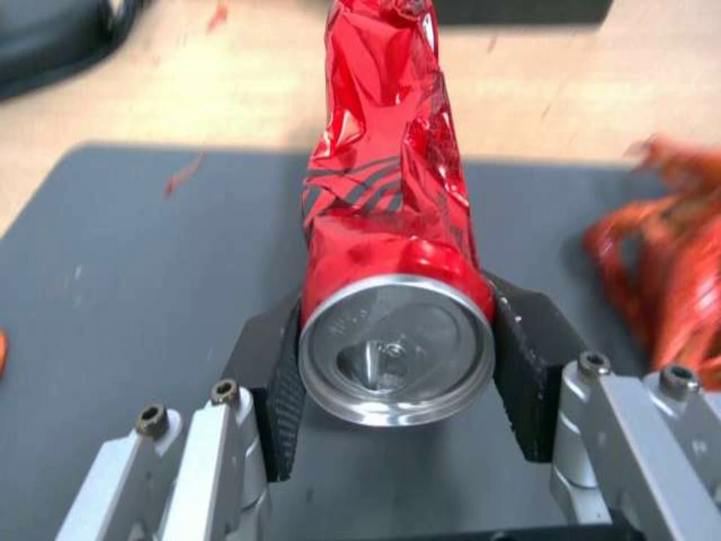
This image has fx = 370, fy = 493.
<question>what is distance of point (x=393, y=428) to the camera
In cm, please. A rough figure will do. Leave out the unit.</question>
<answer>13</answer>
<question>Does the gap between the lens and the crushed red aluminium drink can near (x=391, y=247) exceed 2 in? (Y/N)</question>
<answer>Y</answer>
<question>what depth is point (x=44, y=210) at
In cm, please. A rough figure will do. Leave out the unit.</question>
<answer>19</answer>
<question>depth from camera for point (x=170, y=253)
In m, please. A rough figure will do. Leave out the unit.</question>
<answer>0.17</answer>
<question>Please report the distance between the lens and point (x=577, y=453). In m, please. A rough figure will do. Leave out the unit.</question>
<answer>0.07</answer>
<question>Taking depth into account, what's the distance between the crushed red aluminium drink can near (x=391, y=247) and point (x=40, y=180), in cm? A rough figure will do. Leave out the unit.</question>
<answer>22</answer>
